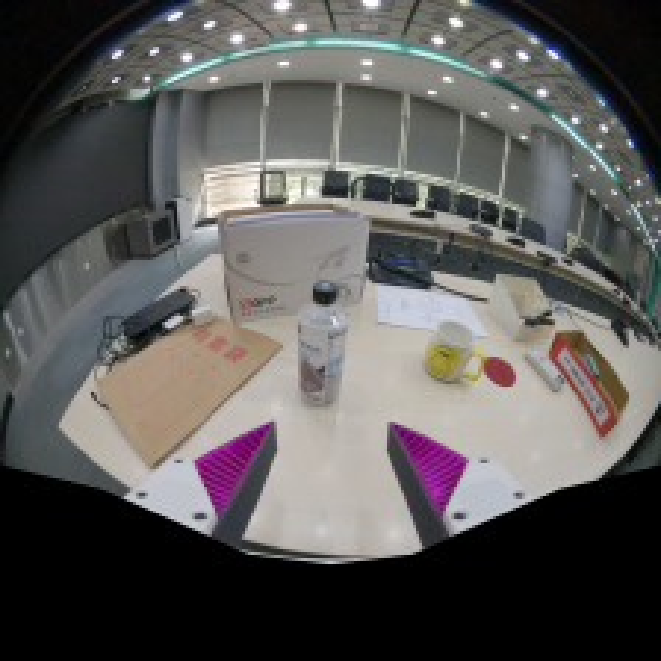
Q: Using depth, how far is the yellow cup near x=450, y=358 from the white box near x=293, y=255? No need to be exact. Spell it out.
A: Fifteen inches
Q: From this vantage point, how far off is the point at x=326, y=426? No need to be exact. Spell it out.
A: Fourteen inches
Q: Please estimate how far the white table near x=331, y=473 lies from the point at x=379, y=323. No need to be exact. Spell it out.
A: Fifteen inches
Q: Is the point at x=514, y=187 farther from the camera than the white table near x=331, y=473, or is it the other way around?
A: The point at x=514, y=187
Q: Say the depth of the brown cardboard sheet near x=187, y=379. No need to be exact. Spell it out.
A: Sixteen inches
Q: please estimate depth for the yellow cup near x=450, y=358
No need to be exact. Spell it out.
A: Seventeen inches
Q: I want to know how far the brown cardboard sheet near x=187, y=379 is from the point at x=151, y=163. No need to be exact. Spell it out.
A: One hundred eighty inches
Q: Can you estimate how far the point at x=514, y=187 is from the point at x=349, y=163? No need to be exact. Spell it out.
A: One hundred fifty-five inches
